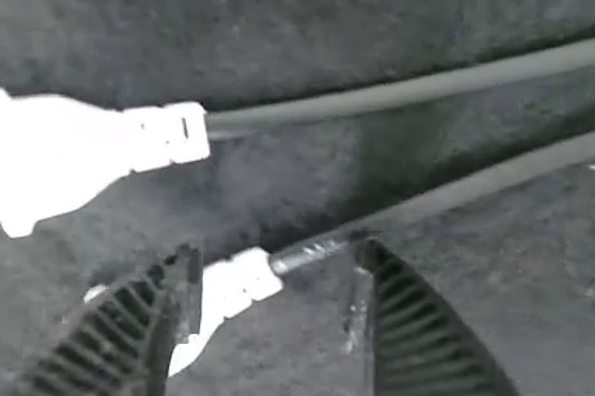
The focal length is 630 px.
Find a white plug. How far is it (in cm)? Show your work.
Position in the image: (48, 151)
Edges: (33, 96), (81, 206)
Span in the image = √((81 - 33)² + (206 - 96)²) = 120 px
Physical span ≈ 2.1 cm
Depth = focal length × physical span / span in the image = 630 × 2.1 / 120 = 11.0 cm
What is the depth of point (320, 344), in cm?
14.9
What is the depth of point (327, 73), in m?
0.115
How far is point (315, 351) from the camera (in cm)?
15.0
